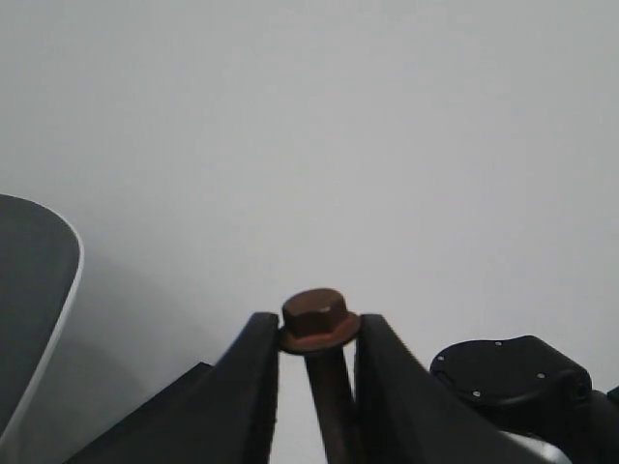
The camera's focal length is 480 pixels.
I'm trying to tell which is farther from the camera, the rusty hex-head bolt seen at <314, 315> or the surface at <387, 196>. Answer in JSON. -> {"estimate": "surface at <387, 196>"}
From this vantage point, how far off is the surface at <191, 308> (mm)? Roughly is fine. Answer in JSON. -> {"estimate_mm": 766}
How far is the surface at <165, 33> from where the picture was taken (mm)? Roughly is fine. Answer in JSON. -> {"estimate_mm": 684}
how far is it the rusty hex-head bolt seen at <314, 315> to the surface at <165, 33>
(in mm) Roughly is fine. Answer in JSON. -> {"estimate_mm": 673}
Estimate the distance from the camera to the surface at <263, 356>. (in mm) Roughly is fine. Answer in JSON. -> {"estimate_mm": 93}
